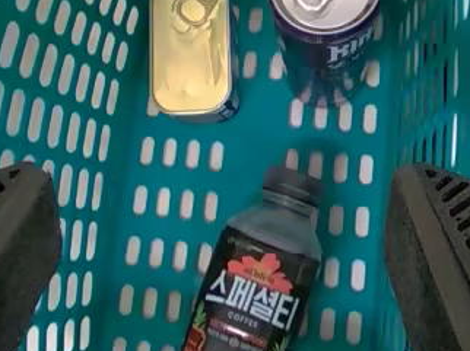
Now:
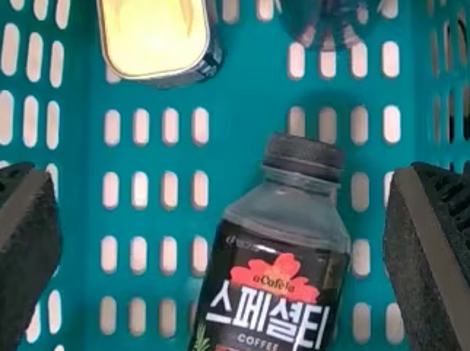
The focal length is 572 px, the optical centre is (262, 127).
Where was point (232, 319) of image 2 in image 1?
[225, 300]
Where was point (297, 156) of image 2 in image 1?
[287, 183]
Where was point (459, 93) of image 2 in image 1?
[411, 148]
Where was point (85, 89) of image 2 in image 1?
[130, 118]
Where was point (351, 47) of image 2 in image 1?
[339, 106]
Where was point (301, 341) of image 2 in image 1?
[275, 322]
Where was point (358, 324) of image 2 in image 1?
[324, 325]
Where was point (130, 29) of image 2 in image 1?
[172, 76]
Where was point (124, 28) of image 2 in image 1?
[168, 75]
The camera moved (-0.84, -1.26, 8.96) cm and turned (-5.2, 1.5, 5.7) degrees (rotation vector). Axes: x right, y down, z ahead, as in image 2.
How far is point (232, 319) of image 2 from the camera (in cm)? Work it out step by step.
In image 1: (225, 300)
Lens distortion: small
Without the rotation = (225, 300) rotated by (5.2, -1.5, -5.7) degrees = (225, 248)
Shift in y = 248 − 319 = -71 px
Pixels from centre = 248 − 127 = 121 px
Depth = (focal length × move down − pixels from centre × move ahead) ÷ shift = (572 × (-1.26) − 121 × 8.96) ÷ (-71) = (-720.72 − 1084.16) ÷ (-71) = -1804.88 ÷ (-71) = 25.4 cm
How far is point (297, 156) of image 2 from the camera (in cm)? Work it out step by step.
In image 1: (287, 183)
Lens distortion: small
Without the rotation = (287, 183) rotated by (5.2, -1.5, -5.7) degrees = (275, 129)
Shift in y = 129 − 156 = -27 px
Pixels from centre = 129 − 127 = 2 px
Depth = (focal length × move down − pixels from centre × move ahead) ÷ shift = (572 × (-1.26) − 2 × 8.96) ÷ (-27) = (-720.72 − 17.92) ÷ (-27) = -738.64 ÷ (-27) = 27.4 cm
